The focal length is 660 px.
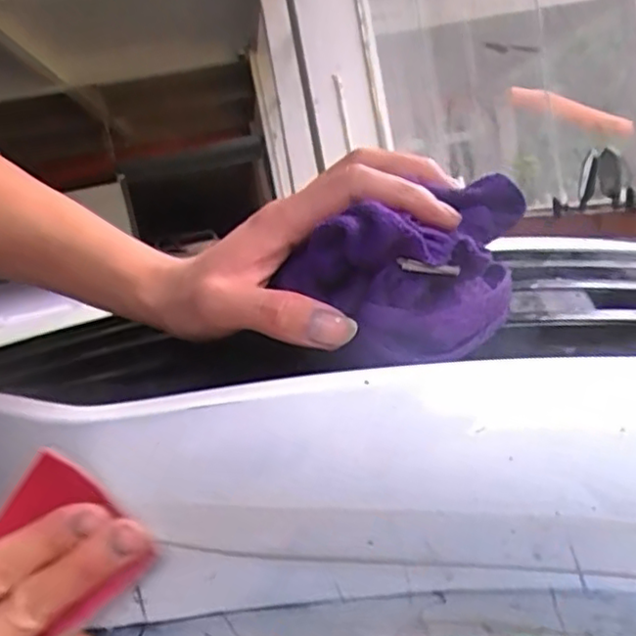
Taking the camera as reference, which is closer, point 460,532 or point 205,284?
point 460,532

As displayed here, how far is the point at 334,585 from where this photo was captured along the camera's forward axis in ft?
0.896

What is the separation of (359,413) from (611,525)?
0.345 ft

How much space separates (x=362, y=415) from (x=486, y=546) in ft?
0.232

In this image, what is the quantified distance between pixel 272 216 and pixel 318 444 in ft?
0.360

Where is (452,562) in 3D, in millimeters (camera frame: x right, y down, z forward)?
(54, 98, 263)

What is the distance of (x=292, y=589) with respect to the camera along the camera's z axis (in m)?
0.276

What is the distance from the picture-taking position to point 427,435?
0.263 m

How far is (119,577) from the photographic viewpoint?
273 mm

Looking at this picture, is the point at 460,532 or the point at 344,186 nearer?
the point at 460,532

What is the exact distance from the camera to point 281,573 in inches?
10.82

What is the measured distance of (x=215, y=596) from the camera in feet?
0.924

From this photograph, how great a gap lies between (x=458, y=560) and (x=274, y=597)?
0.259ft

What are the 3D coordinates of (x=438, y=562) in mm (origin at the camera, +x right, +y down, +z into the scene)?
(49, 98, 264)

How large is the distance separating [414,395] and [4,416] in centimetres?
21.9

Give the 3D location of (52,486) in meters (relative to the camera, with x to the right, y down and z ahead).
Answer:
(-0.116, 0.073, 0.286)

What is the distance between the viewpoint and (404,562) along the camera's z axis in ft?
0.874

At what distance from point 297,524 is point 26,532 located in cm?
11.6

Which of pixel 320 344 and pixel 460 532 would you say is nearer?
pixel 460 532

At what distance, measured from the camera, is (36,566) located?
0.275 metres

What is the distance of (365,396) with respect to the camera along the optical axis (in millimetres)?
272
